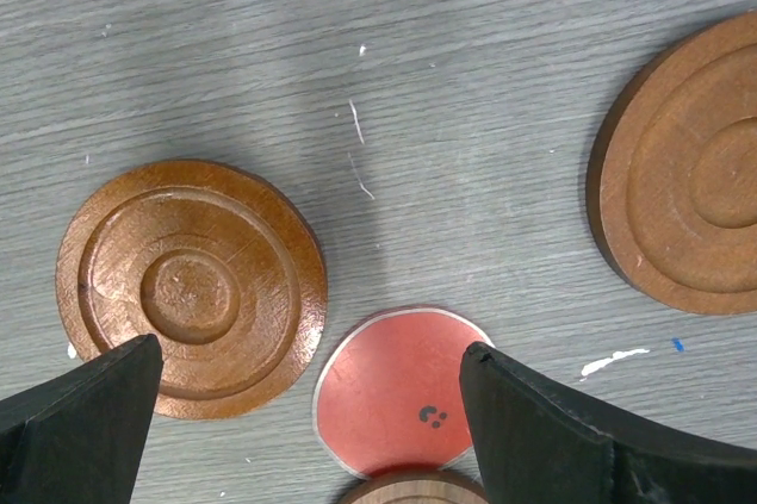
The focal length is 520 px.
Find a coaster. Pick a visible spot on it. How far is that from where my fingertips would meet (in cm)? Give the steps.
Where the fingertips would meet: pixel (307, 353), depth ≈ 14.9 cm
Coaster: pixel (192, 263), depth ≈ 20.5 cm
Ahead = object depth - fingertip depth = 20.5 - 14.9 = 5.6 cm
Right of the fingertips ≈ -4.7 cm
Down from the fingertips ≈ -2.9 cm
Distance = sqrt(ahead^2 + right^2 + down^2) = sqrt(5.6^2 + (-4.7)^2 + (-2.9)^2) = 7.9 cm
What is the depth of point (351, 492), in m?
0.240
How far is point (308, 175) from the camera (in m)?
0.201
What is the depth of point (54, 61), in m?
0.190
